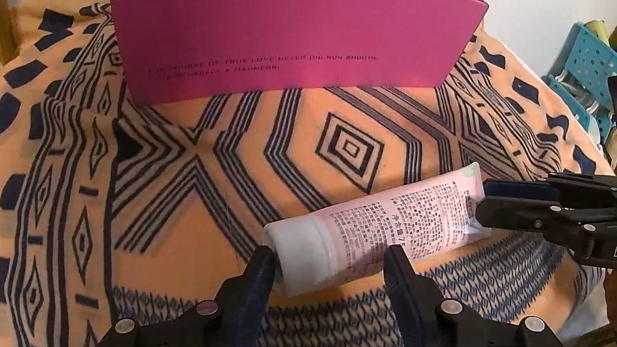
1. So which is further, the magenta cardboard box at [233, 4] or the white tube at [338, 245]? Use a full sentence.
Of the magenta cardboard box at [233, 4] and the white tube at [338, 245], the one with the larger depth is the magenta cardboard box.
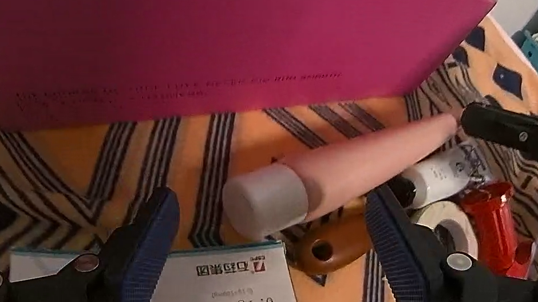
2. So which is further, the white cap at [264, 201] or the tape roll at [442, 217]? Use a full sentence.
Of the white cap at [264, 201] and the tape roll at [442, 217], the one with the larger depth is the tape roll.
